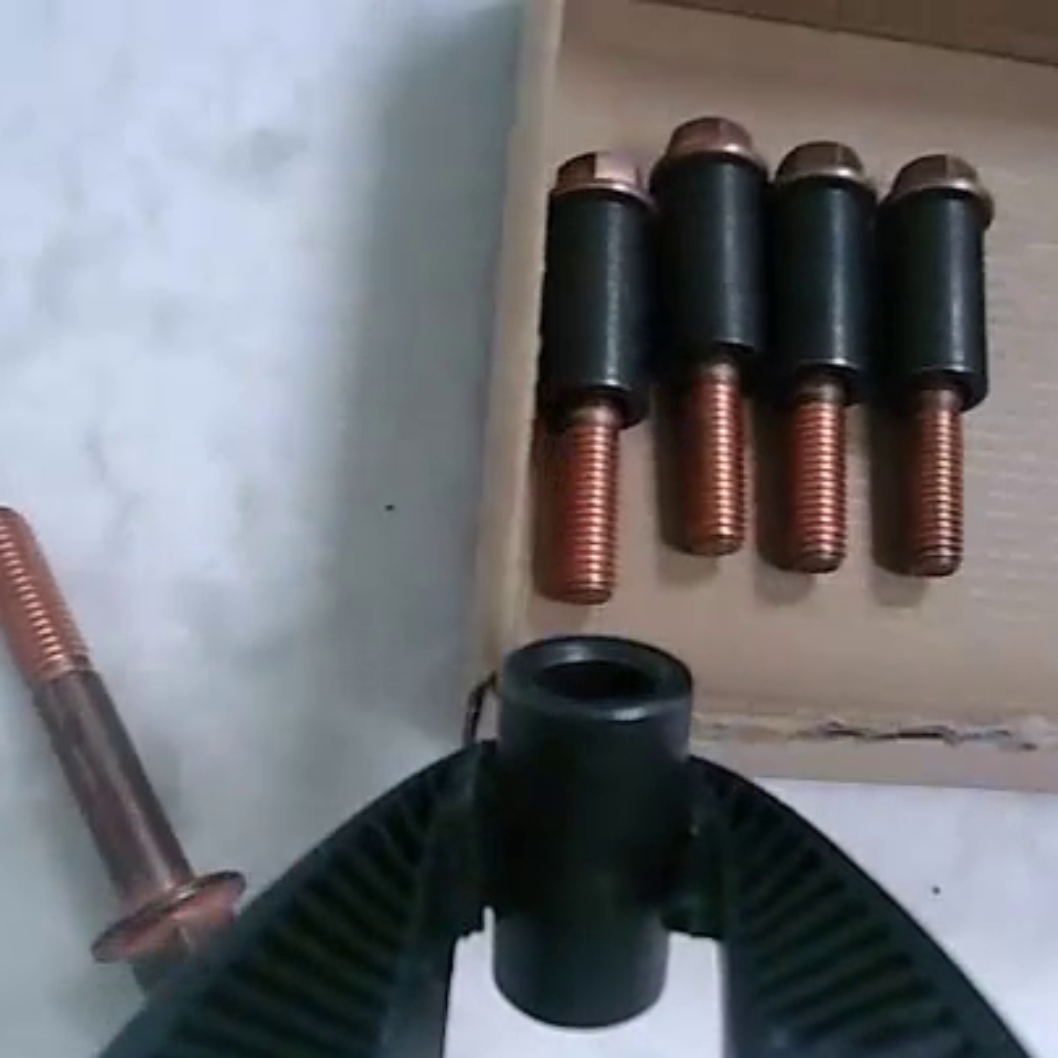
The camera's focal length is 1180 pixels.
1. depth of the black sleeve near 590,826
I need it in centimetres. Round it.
About 12 centimetres
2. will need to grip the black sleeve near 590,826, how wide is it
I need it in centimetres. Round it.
About 2 centimetres
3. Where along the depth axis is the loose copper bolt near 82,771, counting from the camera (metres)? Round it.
About 0.17 metres
